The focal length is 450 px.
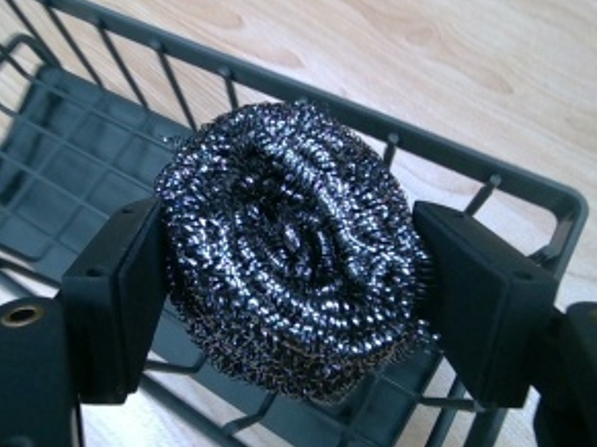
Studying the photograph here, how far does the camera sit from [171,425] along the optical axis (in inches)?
7.57

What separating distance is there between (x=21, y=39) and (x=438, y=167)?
240 mm

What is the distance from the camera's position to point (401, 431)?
18.8 centimetres

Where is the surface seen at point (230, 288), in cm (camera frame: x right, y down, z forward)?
(-1.3, 1.2, 8.3)

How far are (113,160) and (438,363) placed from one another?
19.1 centimetres

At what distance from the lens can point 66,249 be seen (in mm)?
219

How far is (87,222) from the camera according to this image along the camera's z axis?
8.82 inches

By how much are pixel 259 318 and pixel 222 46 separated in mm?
225

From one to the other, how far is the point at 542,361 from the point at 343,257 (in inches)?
1.40

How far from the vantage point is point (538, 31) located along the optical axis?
0.255 metres

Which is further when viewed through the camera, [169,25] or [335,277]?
[169,25]

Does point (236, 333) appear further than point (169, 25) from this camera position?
No

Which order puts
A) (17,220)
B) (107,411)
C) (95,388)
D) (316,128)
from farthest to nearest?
(17,220), (107,411), (316,128), (95,388)

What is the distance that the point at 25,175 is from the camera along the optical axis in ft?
0.774

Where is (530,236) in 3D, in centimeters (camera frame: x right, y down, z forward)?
(10.5, 0.6, 21.6)

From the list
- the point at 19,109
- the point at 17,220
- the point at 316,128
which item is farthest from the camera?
the point at 19,109

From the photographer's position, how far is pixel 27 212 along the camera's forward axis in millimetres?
227

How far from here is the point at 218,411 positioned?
194 mm

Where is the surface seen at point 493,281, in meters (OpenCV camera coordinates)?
(0.031, 0.009, 0.076)

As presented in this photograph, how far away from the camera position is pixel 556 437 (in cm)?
6.8

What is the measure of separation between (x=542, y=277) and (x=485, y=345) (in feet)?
0.047

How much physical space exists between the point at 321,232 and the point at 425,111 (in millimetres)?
175

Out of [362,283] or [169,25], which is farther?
[169,25]
